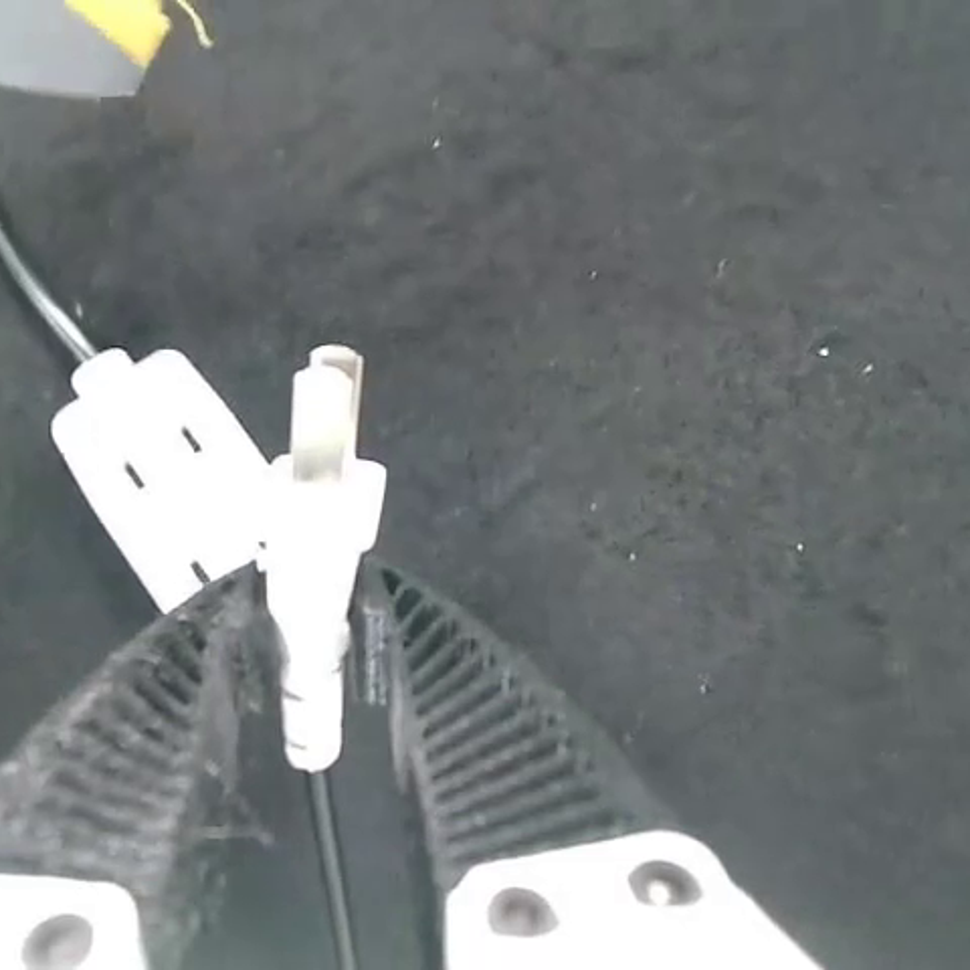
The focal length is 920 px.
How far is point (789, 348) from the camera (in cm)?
20.3
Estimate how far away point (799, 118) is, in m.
0.213
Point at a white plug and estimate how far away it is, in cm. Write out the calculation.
Pixel: (328, 494)
Edges: (265, 551), (359, 563)
Apparent size = √((359 − 265)² + (563 − 551)²) = 95 px
Actual size ≈ 1.2 cm
Depth = focal length × actual size / apparent size = 920 × 1.2 / 95 = 11.6 cm
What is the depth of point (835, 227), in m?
0.209
